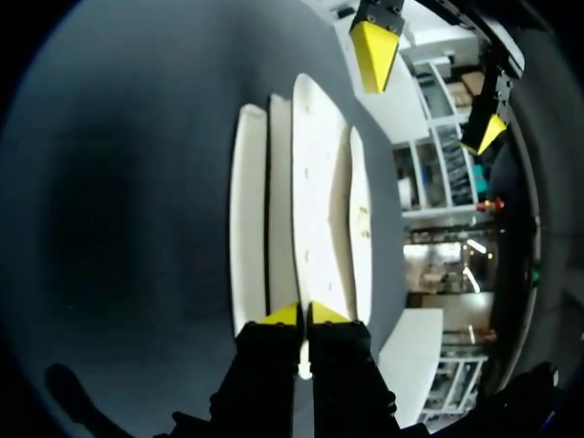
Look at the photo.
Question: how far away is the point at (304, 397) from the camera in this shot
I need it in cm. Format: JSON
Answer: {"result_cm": 16.8}

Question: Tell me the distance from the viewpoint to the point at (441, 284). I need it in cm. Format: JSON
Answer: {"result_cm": 287.8}

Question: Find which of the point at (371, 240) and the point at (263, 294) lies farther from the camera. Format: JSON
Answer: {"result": "point at (371, 240)"}

